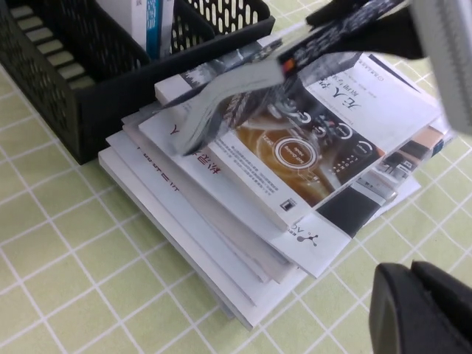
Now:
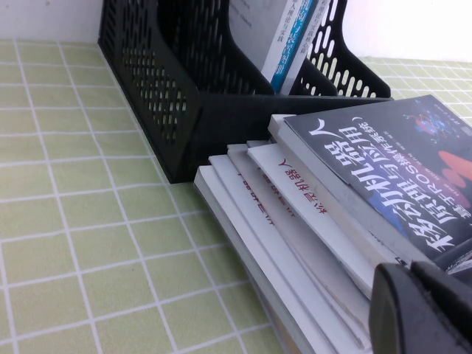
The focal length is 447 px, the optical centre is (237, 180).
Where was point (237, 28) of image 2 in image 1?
out of view
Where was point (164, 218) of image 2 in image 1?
[83, 204]
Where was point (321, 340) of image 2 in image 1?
[230, 284]
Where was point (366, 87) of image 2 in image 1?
[247, 6]
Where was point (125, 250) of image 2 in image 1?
[54, 247]
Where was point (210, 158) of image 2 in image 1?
[107, 139]
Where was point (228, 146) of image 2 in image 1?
[123, 120]
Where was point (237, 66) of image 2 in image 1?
[108, 29]
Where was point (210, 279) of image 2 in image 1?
[136, 248]
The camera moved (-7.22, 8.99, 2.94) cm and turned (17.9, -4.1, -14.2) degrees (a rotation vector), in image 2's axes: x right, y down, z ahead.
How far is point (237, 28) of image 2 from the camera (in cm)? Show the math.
Same point in image 1: out of view, so can't triangulate
Depth by eye ≈ 46.3 cm
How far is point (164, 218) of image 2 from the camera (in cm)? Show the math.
Same point in image 1: (83, 204)
Lens distortion: small
Corrected for the turn = (83, 204) rotated by (-17.9, 4.1, 14.2) degrees = (92, 310)
Disparity in y = 310 - 218 = 92 px
Pixels from centre = 310 - 180 = 130 px
Depth = (focal length × move down - pixels from centre × move ahead) / disparity = (447 × 8.99 - 130 × 2.94) / 92 = (4018.53 - 382.2) / 92 = 3636.33 / 92 = 39.5 cm
